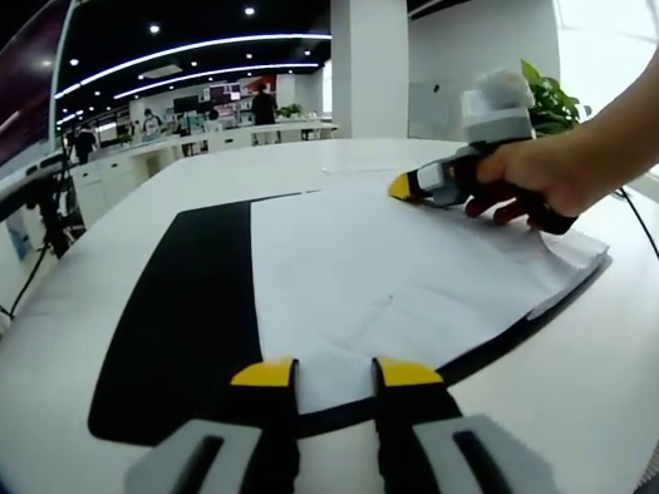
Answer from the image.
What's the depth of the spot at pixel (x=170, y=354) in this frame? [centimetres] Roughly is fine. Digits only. 13
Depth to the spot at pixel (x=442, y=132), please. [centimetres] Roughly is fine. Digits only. 290
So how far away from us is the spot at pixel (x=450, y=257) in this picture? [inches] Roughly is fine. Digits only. 8
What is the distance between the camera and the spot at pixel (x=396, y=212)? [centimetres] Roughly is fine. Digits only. 28
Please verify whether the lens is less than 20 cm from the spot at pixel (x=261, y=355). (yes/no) Yes
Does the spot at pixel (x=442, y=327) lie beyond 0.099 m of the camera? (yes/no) Yes
